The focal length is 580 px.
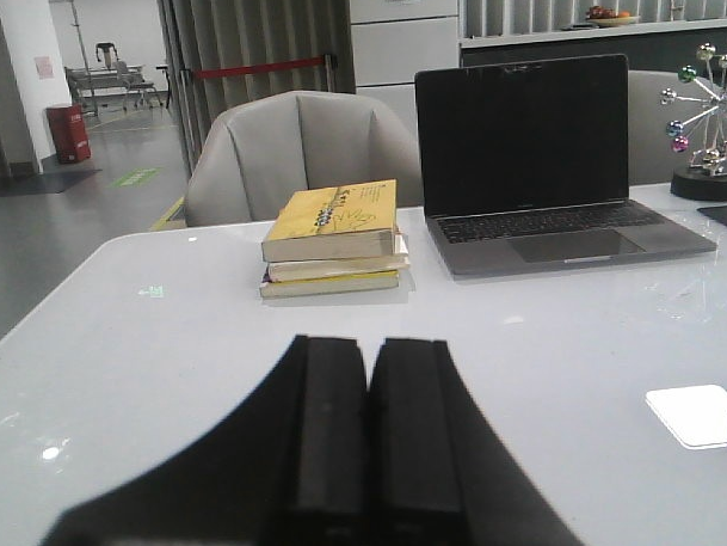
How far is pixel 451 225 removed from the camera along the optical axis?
79.4 cm

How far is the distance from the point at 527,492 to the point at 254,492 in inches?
1.33

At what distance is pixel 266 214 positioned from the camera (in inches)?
45.43

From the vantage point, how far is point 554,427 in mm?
408

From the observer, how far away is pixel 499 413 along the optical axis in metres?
0.43

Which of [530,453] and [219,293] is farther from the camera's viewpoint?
[219,293]

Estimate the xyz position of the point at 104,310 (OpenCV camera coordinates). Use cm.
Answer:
(-28.5, 4.0, 65.4)

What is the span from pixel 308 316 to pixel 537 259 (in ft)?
0.87

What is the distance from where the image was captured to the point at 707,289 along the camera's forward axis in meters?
0.58

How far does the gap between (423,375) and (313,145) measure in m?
1.12

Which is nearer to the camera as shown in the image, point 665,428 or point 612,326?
point 665,428

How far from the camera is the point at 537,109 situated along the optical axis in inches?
31.68

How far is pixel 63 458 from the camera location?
425mm

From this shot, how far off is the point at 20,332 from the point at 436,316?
1.410ft

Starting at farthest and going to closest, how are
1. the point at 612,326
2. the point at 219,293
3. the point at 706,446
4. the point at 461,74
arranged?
the point at 461,74
the point at 219,293
the point at 612,326
the point at 706,446

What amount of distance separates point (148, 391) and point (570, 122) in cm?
64.3

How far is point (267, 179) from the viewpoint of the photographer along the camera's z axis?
45.22 inches

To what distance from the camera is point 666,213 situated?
2.613ft

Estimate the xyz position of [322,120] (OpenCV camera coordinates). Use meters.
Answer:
(-0.082, -0.308, 1.170)

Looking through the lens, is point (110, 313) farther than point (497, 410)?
Yes

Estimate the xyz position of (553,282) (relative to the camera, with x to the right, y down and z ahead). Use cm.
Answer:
(20.1, 1.0, 62.1)

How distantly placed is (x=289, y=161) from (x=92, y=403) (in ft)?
2.49

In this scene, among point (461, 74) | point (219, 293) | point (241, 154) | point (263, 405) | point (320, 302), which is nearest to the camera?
point (263, 405)
